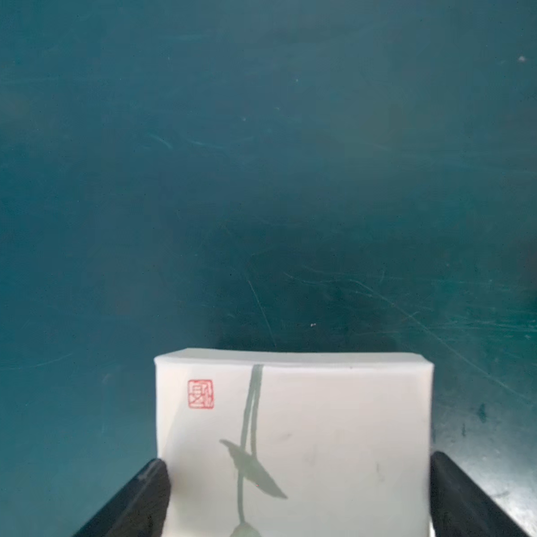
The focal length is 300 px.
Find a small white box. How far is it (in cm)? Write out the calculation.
Pixel: (337, 419)
Edges: (156, 442), (430, 442)
Apparent size = 430 - 156 = 274 px
Real size ~ 7.8 cm
Distance from the camera = focal length * real size / apparent size = 300 * 7.8 / 274 = 8.5 cm
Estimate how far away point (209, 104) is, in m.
0.135
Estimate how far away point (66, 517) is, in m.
0.144
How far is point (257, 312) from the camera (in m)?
0.130
